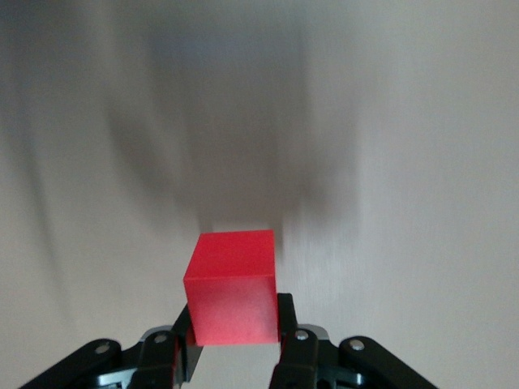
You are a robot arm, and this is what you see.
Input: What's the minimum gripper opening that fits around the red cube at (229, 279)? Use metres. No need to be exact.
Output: 0.03m
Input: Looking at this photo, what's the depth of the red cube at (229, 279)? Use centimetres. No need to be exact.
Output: 12cm
